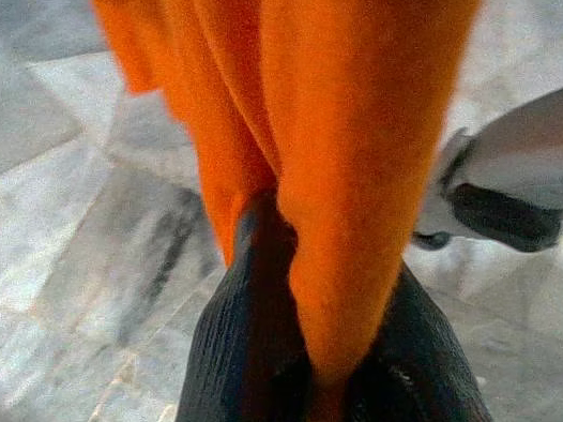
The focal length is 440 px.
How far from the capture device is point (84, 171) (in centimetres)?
66.4

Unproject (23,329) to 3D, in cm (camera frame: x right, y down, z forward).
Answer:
(-38.5, 17.6, 64.4)

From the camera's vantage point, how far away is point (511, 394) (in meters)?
0.674

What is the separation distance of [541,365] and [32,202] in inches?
32.67

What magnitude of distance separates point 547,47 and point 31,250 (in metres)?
0.961

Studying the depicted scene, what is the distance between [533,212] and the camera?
31.7 cm

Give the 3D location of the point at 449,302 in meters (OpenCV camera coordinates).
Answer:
(0.262, 0.143, 0.680)

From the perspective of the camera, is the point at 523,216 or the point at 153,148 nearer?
the point at 523,216

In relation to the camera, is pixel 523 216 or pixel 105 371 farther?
pixel 105 371

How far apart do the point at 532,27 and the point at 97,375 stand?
3.143ft

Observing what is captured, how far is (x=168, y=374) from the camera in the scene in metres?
0.647

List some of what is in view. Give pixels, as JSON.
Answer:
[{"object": "orange fabric", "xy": [350, 149]}]

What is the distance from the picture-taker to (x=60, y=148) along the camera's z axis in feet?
2.183

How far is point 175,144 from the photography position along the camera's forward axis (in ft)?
2.211

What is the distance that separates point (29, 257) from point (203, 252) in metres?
0.264

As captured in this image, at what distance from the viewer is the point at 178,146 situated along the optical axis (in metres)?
0.674

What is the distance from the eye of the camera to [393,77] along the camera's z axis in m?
0.062
